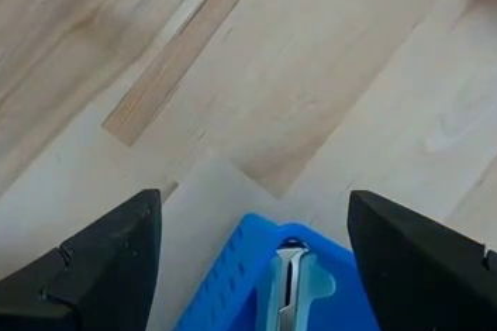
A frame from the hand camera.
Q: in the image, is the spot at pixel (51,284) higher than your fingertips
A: No.
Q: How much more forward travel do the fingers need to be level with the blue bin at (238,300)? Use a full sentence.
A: For the fingertips to be even with the blue bin at (238,300), the arm must advance 41 millimeters.
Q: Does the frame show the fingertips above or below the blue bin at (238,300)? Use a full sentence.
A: The fingertips appear above the blue bin at (238,300) in the frame.
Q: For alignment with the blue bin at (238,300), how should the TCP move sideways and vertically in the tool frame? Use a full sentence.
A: The alignment correction needed for the blue bin at (238,300) in the gripper frame is 1 millimeter to the left and 60 millimeters down.
